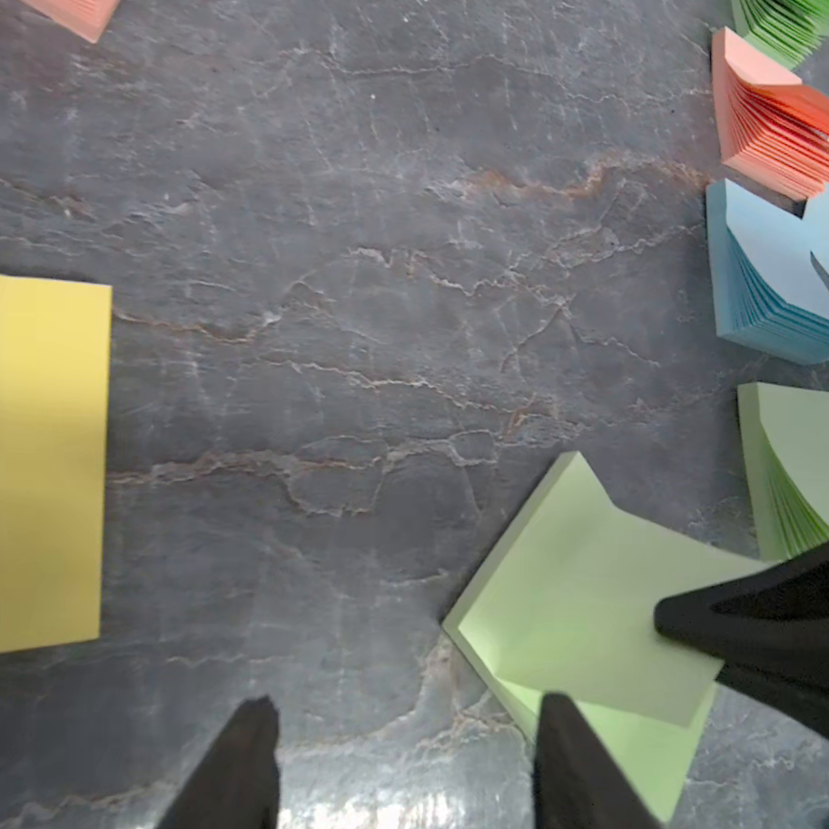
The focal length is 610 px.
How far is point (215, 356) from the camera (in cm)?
17.0
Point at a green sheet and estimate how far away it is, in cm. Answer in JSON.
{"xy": [527, 621], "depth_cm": 18.7}
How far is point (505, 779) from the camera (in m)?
0.189
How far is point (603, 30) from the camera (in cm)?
29.5
